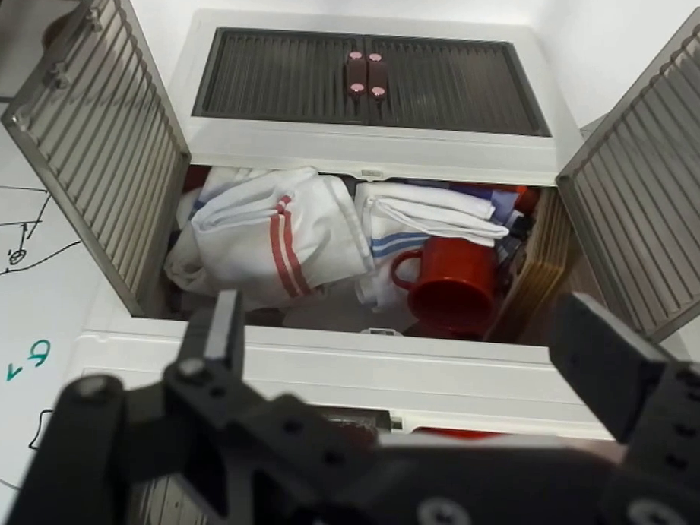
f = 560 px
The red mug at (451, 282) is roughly 11cm across.
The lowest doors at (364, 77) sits 65cm from the camera.
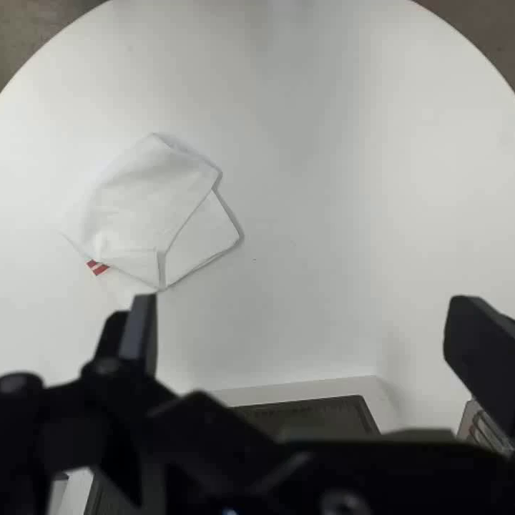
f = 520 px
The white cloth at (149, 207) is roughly 22cm across.
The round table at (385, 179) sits 68cm from the camera.
